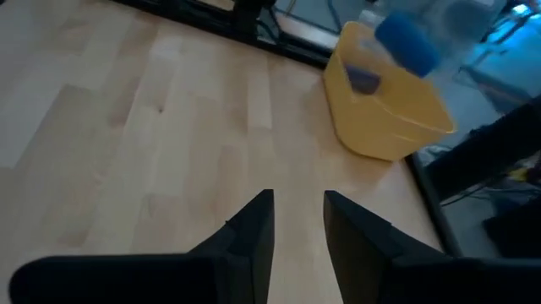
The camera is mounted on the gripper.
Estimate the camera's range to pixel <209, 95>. That's 44.9 cm.
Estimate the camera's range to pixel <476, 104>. That's 306.9 cm.
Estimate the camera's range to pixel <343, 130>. That's 49.6 cm.
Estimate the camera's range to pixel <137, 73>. That's 41.8 cm.
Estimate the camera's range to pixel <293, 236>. That's 36.3 cm.
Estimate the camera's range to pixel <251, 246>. That's 6.2 cm.
